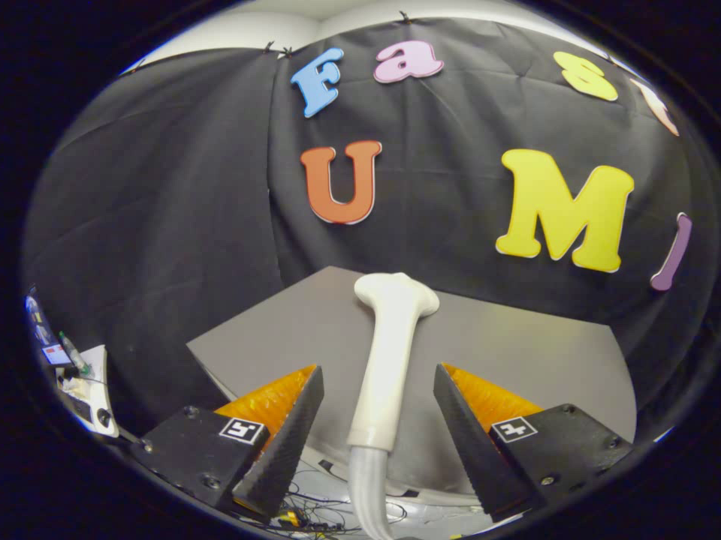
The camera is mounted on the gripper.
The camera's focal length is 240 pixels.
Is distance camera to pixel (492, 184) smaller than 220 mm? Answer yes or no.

no

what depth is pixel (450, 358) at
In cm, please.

Approximately 22.6 cm.

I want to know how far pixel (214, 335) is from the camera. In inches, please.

Approximately 10.2 in.

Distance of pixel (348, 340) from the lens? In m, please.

Somewhere near 0.261 m.

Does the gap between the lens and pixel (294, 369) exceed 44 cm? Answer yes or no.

no

